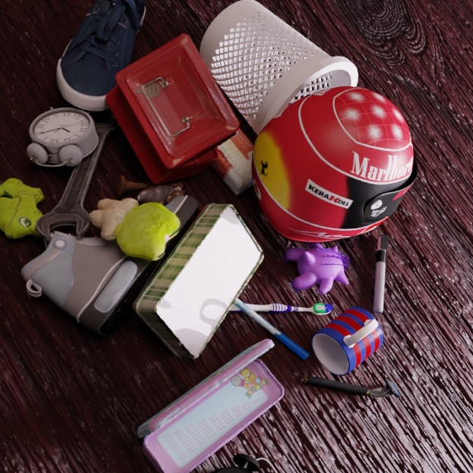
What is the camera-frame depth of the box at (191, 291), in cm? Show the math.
Edge pixels: (239, 213), (157, 336)
Physical size parallel to the image plane ≈ 20.4 cm
Size in pixels = √((239 - 157)² + (336 - 213)²) = 148 px
Focal length ≈ 770 px
Distance = focal length × physical size / size in pixels = 770 × 20.4 / 148 = 106.1 cm
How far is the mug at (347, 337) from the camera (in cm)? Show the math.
Edge pixels: (318, 360), (375, 317)
Physical size parallel to the image plane ≈ 10.3 cm
Size in pixels = √((375 - 318)² + (360 - 317)²) = 71 px
Distance = focal length × physical size / size in pixels = 770 × 10.3 / 71 = 111.7 cm
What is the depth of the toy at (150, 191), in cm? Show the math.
Edge pixels: (118, 186), (184, 194)
Physical size parallel to the image plane ≈ 9.9 cm
Size in pixels = √((184 - 118)² + (194 - 186)²) = 66 px
Distance = focal length × physical size / size in pixels = 770 × 9.9 / 66 = 115.5 cm
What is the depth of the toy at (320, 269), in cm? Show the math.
Edge pixels: (285, 260), (348, 260)
Physical size parallel to the image plane ≈ 9.7 cm
Size in pixels = 348 - 285 = 63 px
Distance = focal length × physical size / size in pixels = 770 × 9.7 / 63 = 118.6 cm
